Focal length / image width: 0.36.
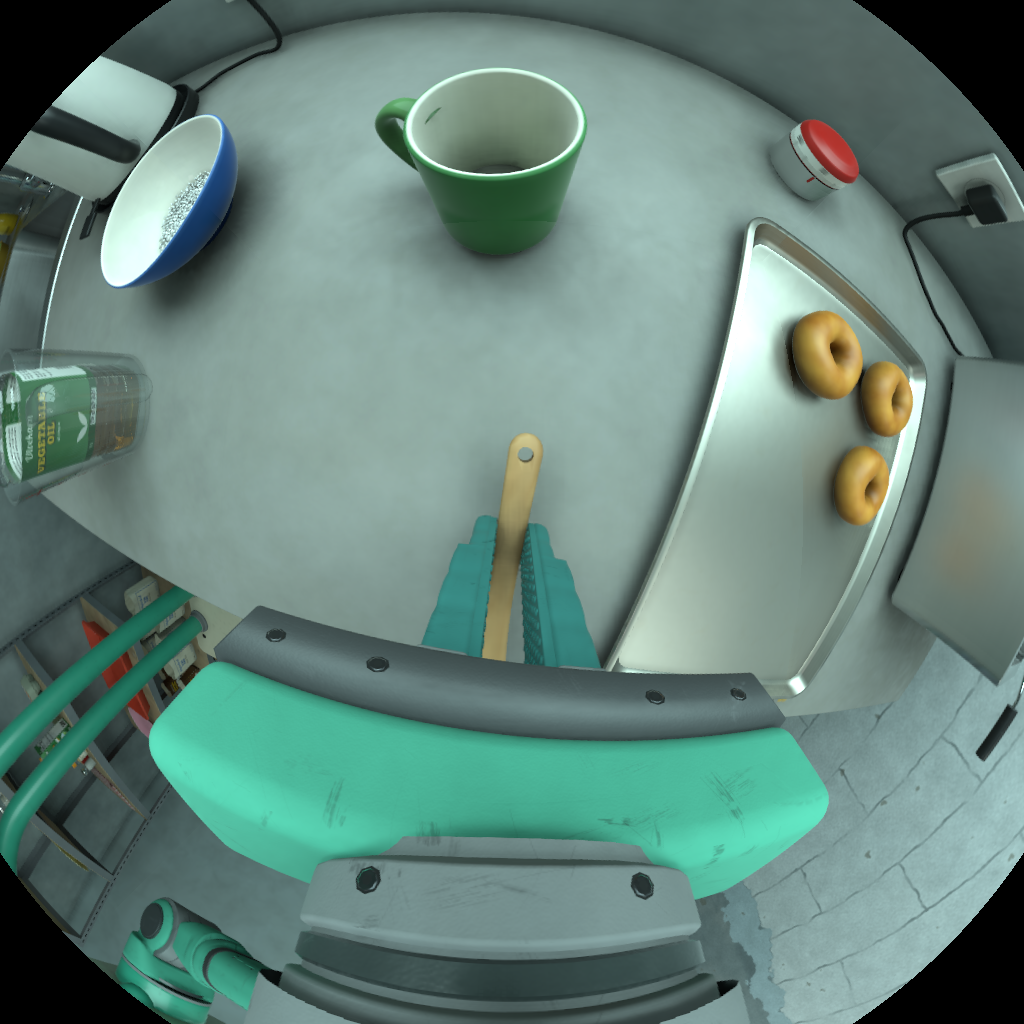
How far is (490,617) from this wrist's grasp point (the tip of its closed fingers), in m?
0.049

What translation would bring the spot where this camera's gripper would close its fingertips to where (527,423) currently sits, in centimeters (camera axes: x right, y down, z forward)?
(1.1, -7.1, 1.9)

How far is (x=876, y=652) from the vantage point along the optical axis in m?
0.305

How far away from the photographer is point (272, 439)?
227 millimetres

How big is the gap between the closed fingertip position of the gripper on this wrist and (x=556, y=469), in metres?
0.059

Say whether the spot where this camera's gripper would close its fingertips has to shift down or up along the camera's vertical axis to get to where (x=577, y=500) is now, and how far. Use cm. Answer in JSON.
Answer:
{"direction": "up", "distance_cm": 2.3}

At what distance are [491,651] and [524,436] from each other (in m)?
0.133

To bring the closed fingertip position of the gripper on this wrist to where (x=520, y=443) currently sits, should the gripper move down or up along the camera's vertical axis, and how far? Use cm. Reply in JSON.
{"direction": "up", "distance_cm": 5.0}

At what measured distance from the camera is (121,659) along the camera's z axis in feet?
2.470

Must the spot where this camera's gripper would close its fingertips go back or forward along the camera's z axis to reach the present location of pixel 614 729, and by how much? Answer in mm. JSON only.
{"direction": "back", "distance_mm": 148}

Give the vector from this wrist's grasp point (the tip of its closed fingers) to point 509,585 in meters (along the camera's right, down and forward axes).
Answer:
(0.000, 0.026, 0.000)

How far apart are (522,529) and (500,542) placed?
0.014 metres

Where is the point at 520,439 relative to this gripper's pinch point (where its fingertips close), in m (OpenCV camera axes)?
(0.006, -0.052, -0.023)

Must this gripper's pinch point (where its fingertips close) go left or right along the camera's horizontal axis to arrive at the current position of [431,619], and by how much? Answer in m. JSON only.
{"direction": "left", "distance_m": 0.022}

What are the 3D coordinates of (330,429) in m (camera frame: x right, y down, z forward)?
(-0.123, -0.056, 0.226)

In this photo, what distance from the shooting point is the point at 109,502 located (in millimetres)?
238

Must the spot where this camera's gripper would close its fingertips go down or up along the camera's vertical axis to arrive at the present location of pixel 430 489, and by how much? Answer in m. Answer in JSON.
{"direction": "up", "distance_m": 0.030}

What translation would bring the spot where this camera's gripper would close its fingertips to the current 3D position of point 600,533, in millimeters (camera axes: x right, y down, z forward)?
(62, -1, 41)

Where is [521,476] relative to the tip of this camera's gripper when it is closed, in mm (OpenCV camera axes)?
(6, -34, -18)
